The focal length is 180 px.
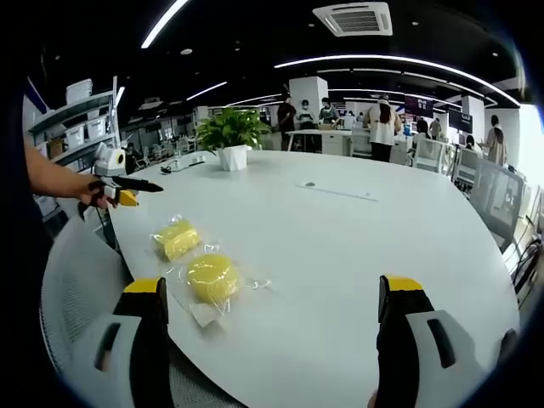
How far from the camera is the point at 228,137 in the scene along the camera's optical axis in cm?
79.4

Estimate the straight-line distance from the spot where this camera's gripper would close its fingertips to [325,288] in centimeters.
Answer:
15.4

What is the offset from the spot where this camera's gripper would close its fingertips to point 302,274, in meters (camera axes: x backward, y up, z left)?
(-0.144, -0.066, -0.036)

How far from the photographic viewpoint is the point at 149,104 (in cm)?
440.1

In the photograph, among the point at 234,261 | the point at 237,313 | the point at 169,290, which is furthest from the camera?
the point at 234,261

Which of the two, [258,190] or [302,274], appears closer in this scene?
[302,274]

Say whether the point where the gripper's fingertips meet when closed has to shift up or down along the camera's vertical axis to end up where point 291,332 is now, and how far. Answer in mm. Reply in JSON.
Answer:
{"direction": "down", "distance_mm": 112}

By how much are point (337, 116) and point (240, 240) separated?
14.554ft

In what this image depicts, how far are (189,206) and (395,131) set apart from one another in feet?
9.16

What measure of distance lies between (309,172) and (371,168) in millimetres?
338

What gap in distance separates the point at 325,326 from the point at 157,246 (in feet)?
1.18

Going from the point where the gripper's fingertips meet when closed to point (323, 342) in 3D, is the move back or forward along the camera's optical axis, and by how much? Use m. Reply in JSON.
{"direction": "forward", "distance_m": 0.033}

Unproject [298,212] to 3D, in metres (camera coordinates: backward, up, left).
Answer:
(-0.460, -0.033, -0.066)

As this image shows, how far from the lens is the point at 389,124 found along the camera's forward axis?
78.22 inches

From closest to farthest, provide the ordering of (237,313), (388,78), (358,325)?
(358,325), (237,313), (388,78)

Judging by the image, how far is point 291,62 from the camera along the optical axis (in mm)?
3366

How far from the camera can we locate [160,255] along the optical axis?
325 millimetres

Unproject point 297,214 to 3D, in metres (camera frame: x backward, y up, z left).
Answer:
(-0.453, -0.036, -0.061)

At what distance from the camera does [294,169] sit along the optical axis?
823mm

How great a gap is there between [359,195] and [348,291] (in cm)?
36.9

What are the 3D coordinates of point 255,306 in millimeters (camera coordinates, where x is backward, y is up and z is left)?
(-223, -151, 25)

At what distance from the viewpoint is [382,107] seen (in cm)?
194.9

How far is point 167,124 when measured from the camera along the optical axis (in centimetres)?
529.7

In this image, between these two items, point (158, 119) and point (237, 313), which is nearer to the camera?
point (237, 313)

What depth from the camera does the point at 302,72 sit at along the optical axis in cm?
445.8

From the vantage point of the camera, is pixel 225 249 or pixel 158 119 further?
pixel 158 119

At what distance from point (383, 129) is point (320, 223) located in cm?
244.3
